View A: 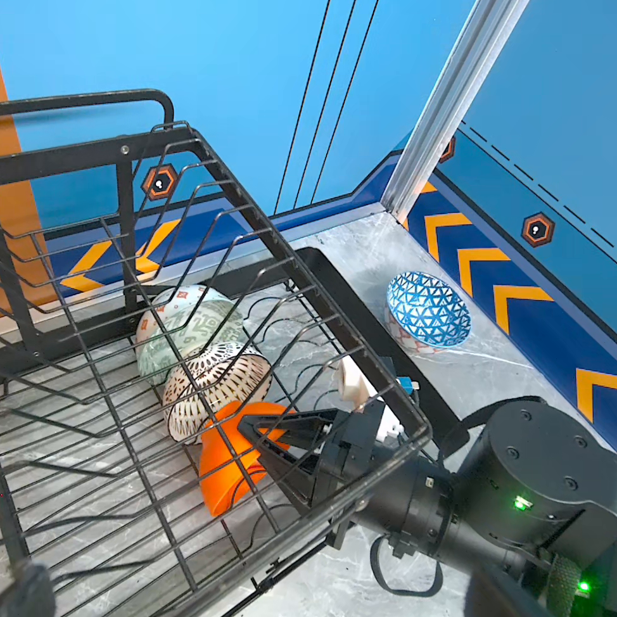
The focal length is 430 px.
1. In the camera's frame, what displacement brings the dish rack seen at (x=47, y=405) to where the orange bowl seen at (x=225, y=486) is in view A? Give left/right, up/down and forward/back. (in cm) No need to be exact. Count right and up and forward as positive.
(+19, -5, -8)
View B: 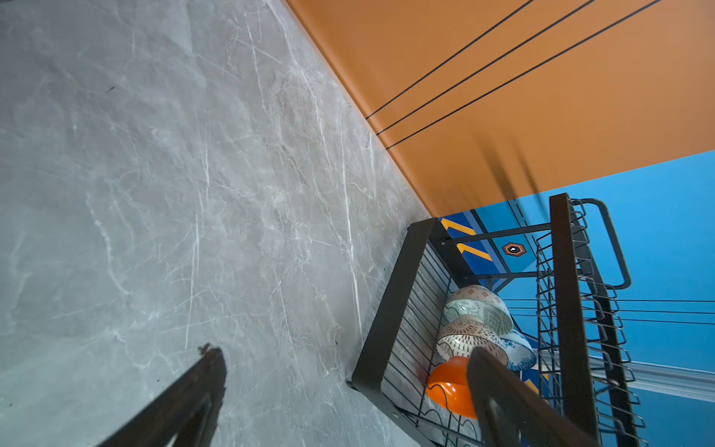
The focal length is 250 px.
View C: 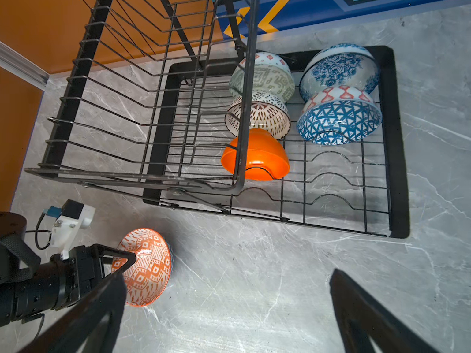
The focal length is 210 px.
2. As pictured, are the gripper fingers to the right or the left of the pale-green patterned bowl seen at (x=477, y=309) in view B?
left
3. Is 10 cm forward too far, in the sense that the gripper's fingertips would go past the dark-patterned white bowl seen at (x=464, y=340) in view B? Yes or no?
no
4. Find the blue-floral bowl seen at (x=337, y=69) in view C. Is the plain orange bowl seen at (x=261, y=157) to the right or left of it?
left
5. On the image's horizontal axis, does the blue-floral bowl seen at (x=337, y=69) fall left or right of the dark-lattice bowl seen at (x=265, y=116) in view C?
right
